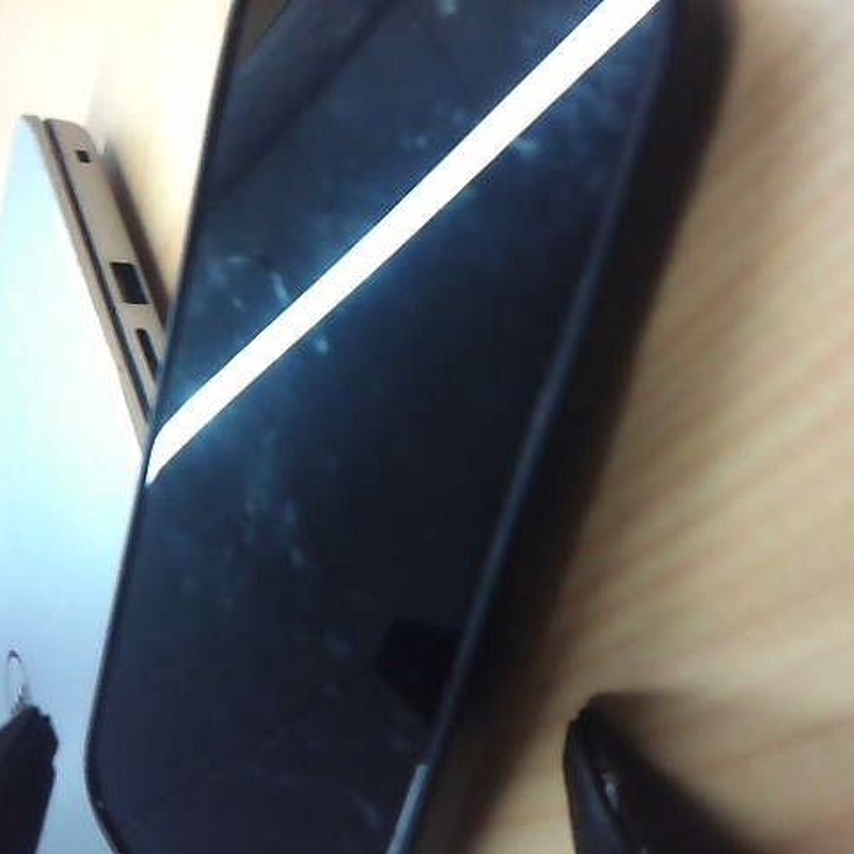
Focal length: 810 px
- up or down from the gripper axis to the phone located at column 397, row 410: up
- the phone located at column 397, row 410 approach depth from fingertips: 0.025 m
